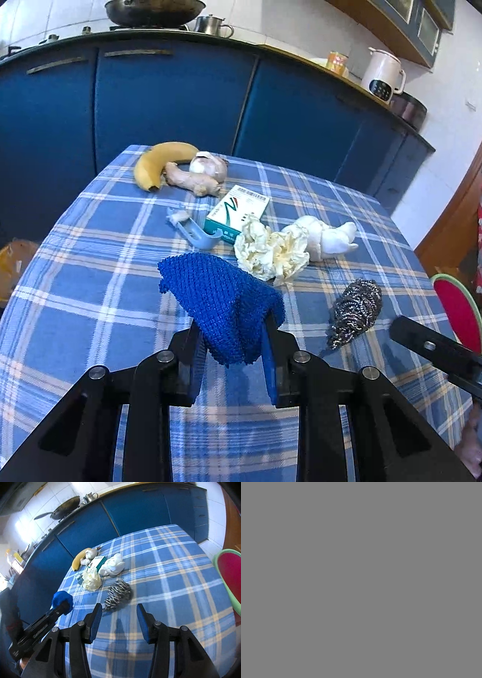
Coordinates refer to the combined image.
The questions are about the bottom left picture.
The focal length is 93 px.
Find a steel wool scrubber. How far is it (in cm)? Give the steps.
Location: (119, 593)
Edge pixels: (104, 602), (130, 585)
Apparent size = √((130 − 104)² + (602 − 585)²) = 31 px
True size ≈ 6.0 cm
Depth = focal length × true size ÷ apparent size = 93 × 6.0 ÷ 31 = 18.0 cm
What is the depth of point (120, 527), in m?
0.564
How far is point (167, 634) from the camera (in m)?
0.061
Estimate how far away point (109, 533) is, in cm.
58.1
